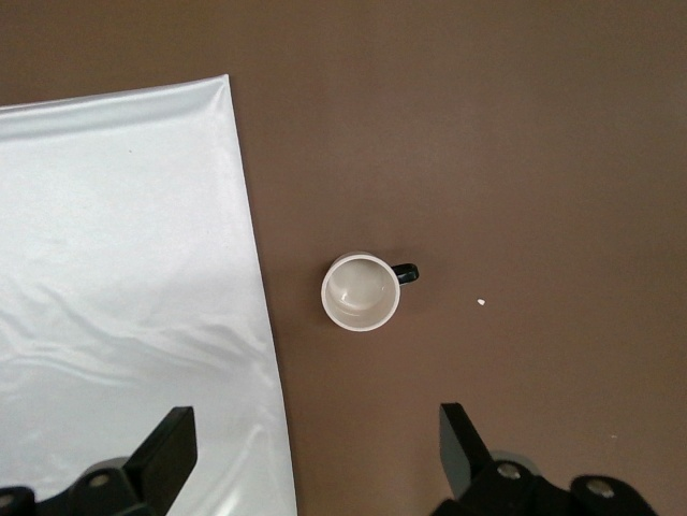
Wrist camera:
**Question:** Is the mug at (361,290) located at the right of the gripper, in this picture?
**Answer:** yep

